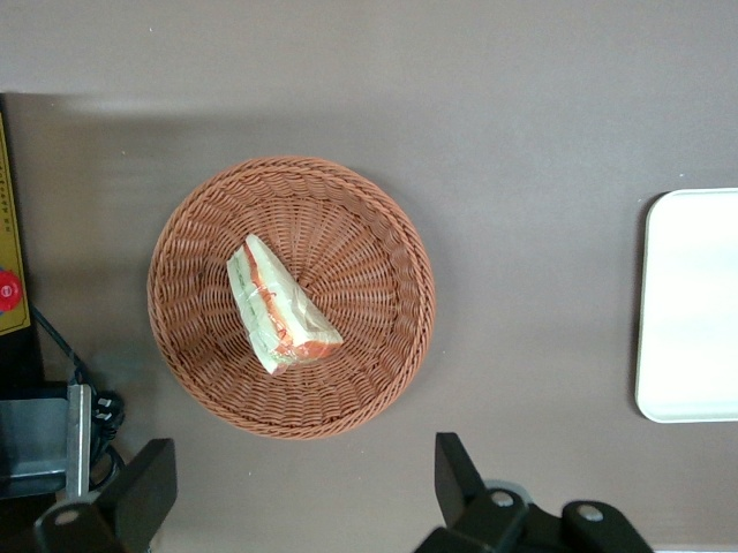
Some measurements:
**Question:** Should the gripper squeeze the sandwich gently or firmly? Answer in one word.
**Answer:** Gently

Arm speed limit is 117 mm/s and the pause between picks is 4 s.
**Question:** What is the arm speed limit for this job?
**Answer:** The arm speed limit is 117 mm/s.

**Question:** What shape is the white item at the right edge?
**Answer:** Rectangular with rounded corners

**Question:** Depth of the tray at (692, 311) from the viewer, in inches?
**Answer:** 19.6 in

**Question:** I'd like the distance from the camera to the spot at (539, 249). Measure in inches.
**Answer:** 19.4 in

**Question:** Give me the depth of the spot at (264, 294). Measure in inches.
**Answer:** 16.3 in

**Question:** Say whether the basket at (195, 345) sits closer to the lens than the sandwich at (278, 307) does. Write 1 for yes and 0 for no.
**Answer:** 0

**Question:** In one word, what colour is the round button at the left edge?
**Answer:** Red

